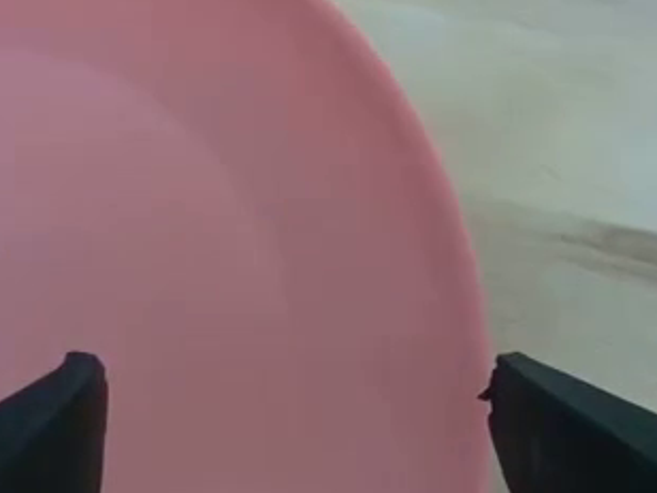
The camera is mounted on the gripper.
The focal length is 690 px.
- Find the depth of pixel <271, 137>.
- 17.4 cm.
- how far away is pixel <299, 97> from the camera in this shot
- 17.6 cm.
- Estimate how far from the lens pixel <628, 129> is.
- 17.7 cm.
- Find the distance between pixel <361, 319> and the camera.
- 16.9 cm.
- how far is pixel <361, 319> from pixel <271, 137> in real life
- 5.0 cm.
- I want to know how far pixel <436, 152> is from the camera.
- 17.5 cm.
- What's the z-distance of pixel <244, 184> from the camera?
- 17.2 cm.
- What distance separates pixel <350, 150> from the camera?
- 17.4 cm.
